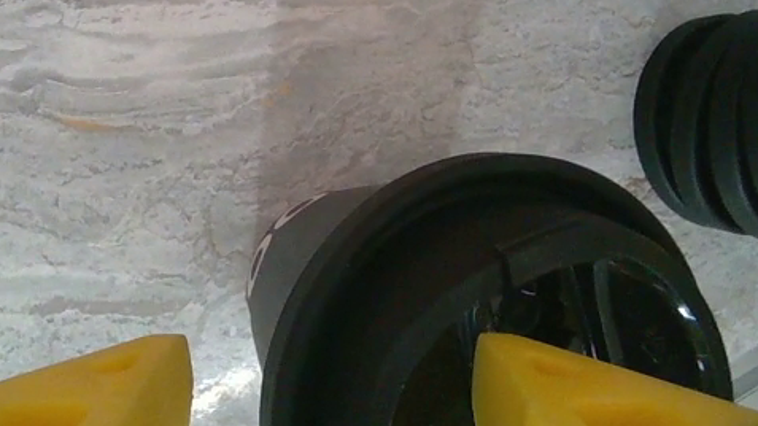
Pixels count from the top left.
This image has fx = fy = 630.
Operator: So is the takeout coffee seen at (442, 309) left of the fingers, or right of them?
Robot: right
